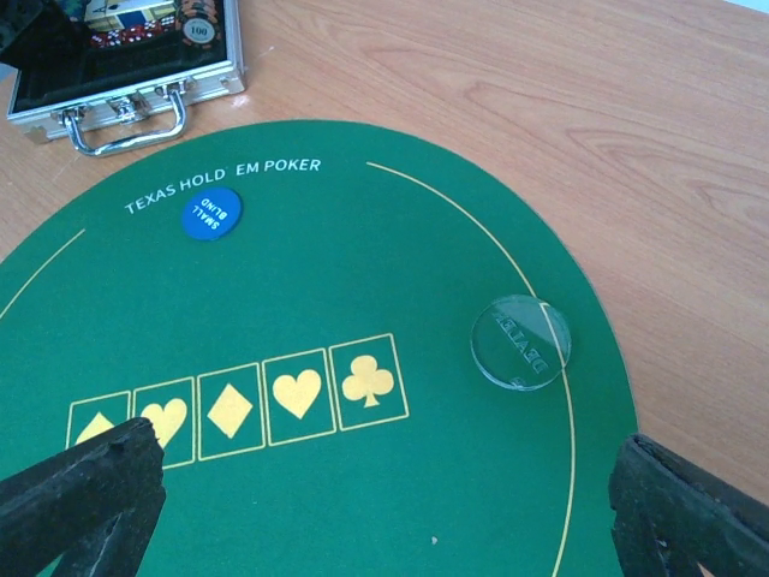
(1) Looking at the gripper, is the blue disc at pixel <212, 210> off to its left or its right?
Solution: left
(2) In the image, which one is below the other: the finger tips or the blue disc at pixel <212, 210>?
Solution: the finger tips
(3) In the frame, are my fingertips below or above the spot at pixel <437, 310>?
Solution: below
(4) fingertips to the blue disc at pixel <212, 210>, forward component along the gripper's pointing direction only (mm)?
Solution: roughly 282 millimeters
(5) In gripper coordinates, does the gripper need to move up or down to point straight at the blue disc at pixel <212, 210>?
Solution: down
